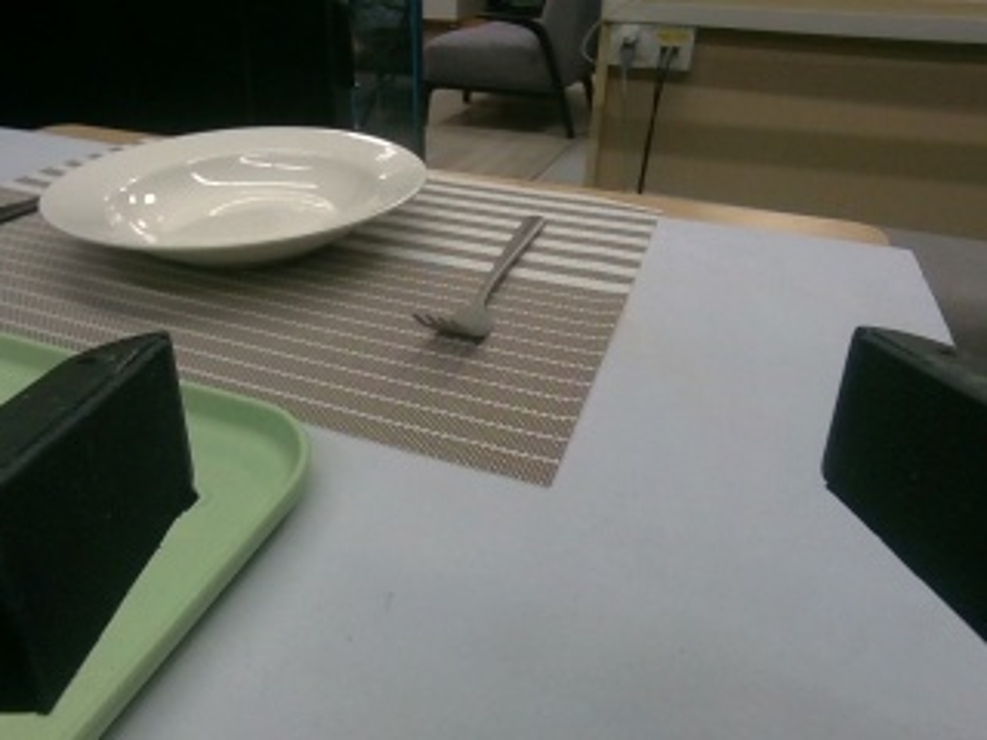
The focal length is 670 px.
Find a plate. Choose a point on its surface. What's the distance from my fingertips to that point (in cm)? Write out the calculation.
Where the fingertips would meet: at (511, 408), depth ≈ 11.2 cm
Plate: at (235, 195), depth ≈ 44.2 cm
Forward = object depth - fingertip depth = 44.2 - 11.2 = 33.0 cm
Right of the fingertips ≈ -15.6 cm
Down from the fingertips ≈ -12.1 cm
Distance = sqrt(forward^2 + right^2 + down^2) = sqrt(33.0^2 + (-15.6)^2 + (-12.1)^2) = 38.5 cm
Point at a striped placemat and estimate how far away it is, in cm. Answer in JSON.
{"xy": [297, 334], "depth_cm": 30.8}
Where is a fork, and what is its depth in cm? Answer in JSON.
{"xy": [467, 322], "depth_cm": 31.0}
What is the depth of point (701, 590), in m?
0.19
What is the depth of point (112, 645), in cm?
16.9
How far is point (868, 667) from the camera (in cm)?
16.9
